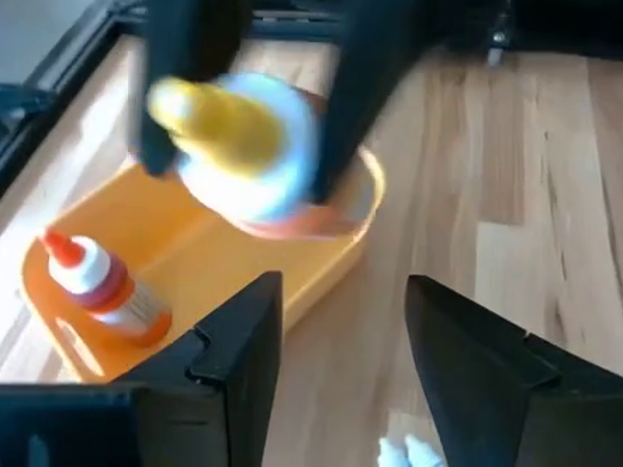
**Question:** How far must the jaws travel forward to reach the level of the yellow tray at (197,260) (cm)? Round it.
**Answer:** 22

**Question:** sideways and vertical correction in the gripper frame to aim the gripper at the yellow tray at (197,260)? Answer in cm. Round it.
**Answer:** left by 10 / down by 10

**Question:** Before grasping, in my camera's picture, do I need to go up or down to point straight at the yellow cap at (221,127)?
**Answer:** up

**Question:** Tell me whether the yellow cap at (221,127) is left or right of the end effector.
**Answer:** left

